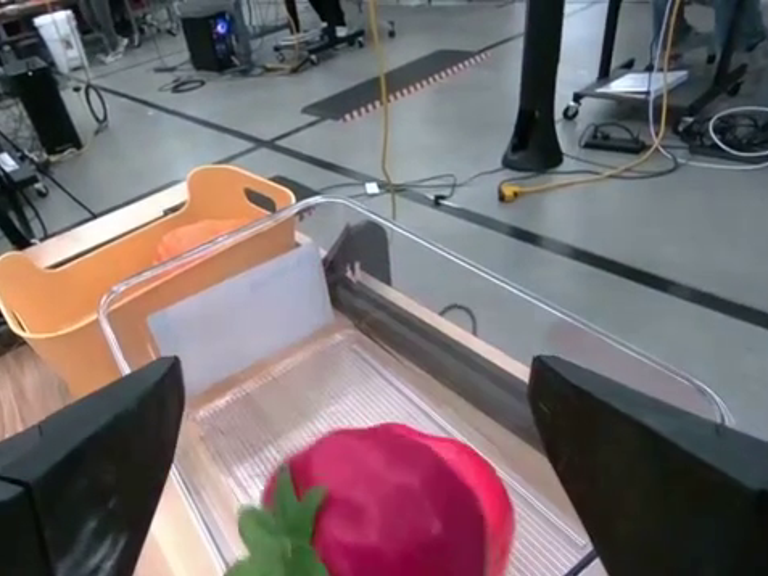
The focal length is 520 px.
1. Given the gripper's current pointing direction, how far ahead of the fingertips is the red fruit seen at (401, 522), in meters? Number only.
0.008
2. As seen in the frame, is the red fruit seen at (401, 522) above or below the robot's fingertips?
below
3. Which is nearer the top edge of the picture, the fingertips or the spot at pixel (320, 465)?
the fingertips
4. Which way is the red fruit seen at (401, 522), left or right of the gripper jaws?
right
